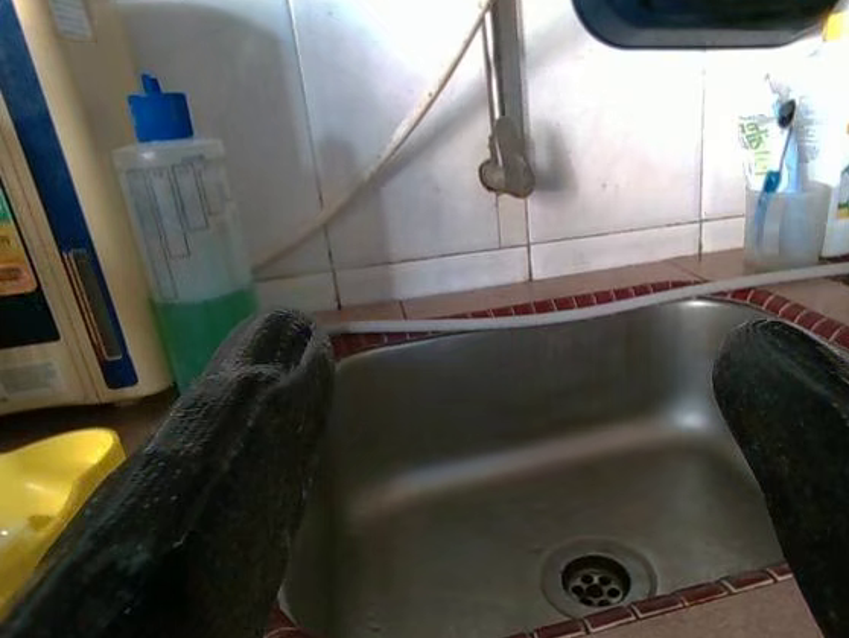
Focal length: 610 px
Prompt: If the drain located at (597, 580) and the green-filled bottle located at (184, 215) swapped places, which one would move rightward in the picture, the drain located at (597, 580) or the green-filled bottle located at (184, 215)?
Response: The green-filled bottle.

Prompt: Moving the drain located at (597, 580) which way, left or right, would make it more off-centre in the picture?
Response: Right.

